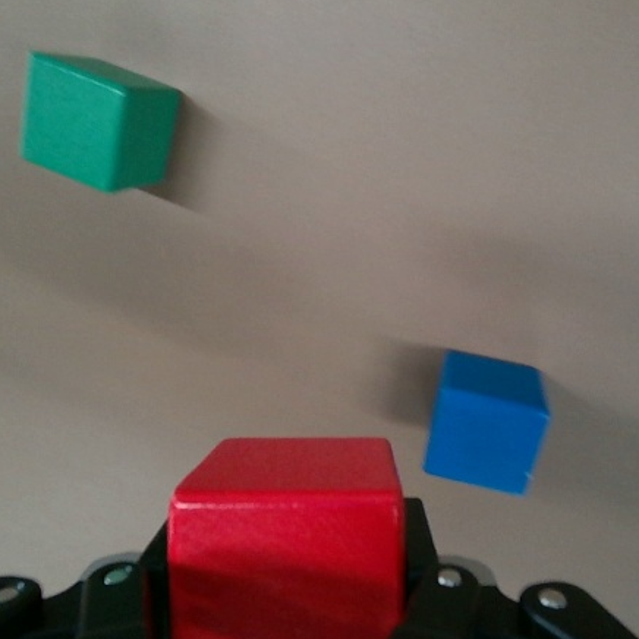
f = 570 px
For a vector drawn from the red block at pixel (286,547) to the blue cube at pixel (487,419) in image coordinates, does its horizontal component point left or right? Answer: right
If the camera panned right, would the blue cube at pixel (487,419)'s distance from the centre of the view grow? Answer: no
